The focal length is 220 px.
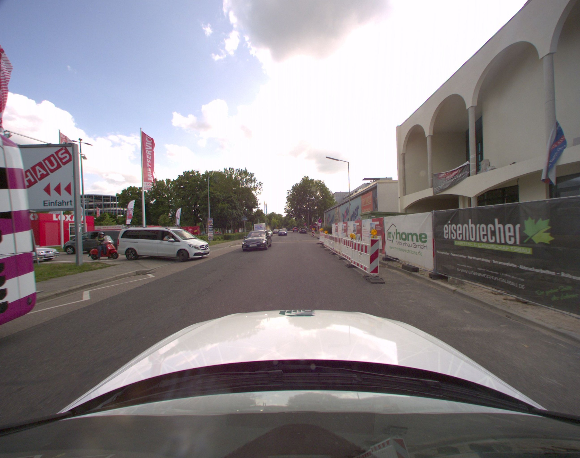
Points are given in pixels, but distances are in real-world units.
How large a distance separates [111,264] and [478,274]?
14.4 m

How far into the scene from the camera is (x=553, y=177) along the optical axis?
10952 millimetres

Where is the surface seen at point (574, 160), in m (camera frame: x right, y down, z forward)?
(11.33, -2.69, 8.75)

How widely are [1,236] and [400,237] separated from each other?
32.5ft

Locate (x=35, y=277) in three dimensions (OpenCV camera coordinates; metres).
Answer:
(-4.20, 0.80, 3.53)

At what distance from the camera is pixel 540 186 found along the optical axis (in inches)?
449

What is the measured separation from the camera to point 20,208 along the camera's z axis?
11.2 feet

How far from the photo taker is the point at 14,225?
3.33 metres

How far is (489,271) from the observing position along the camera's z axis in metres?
4.69

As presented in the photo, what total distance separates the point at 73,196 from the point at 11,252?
2675 cm

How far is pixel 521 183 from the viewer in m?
12.4

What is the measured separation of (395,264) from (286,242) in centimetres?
1541

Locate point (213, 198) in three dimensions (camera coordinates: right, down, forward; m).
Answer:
(-18.57, -6.54, 49.98)

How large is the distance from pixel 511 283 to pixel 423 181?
21.1 metres

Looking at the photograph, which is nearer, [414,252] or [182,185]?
[414,252]

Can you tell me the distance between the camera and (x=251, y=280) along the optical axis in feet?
21.8

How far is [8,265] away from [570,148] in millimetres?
17015

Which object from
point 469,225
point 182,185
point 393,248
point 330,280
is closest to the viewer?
point 469,225

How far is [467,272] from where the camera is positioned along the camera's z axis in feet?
17.2

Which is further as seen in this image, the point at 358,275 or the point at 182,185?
the point at 182,185

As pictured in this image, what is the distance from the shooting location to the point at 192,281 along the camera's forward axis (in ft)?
22.0

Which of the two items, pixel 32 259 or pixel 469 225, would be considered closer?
pixel 32 259

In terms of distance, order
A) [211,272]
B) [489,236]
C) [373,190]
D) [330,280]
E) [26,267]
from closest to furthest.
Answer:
[26,267]
[489,236]
[330,280]
[211,272]
[373,190]
